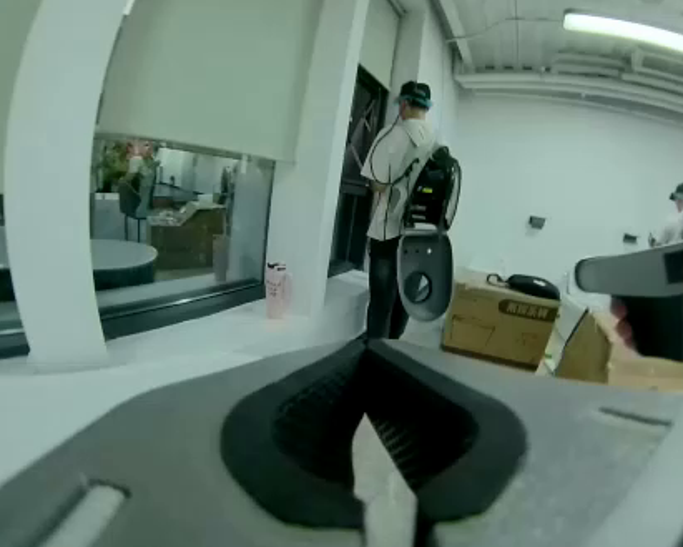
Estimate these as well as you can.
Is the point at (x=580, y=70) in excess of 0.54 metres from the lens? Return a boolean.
true
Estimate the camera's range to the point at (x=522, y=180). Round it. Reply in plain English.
The point at (x=522, y=180) lies at roughly 2.1 metres from the camera.
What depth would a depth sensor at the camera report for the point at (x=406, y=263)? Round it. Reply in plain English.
Seen from the camera, the point at (x=406, y=263) lies at a depth of 1.1 metres.
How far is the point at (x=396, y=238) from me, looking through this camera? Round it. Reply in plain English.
Along the camera's viewing axis, the point at (x=396, y=238) is 1.2 metres out.
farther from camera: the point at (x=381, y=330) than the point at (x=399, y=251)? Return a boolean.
true
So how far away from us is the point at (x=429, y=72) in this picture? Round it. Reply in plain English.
The point at (x=429, y=72) appears at a camera distance of 1.4 metres.
